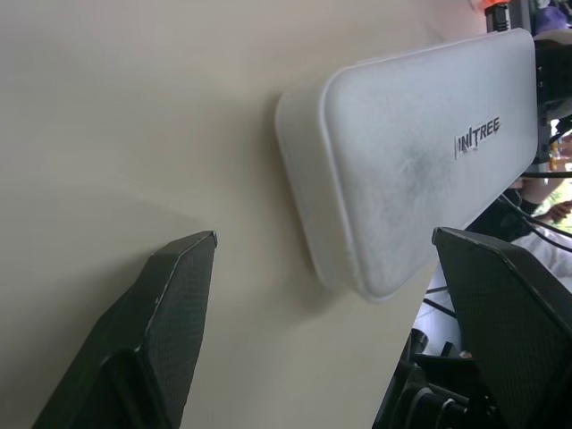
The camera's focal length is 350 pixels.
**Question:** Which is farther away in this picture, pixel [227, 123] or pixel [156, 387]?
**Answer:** Pixel [227, 123]

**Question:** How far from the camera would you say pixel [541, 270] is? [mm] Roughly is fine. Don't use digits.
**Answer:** Sixty-eight millimetres

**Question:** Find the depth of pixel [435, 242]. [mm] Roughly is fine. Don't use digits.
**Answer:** Ninety-seven millimetres

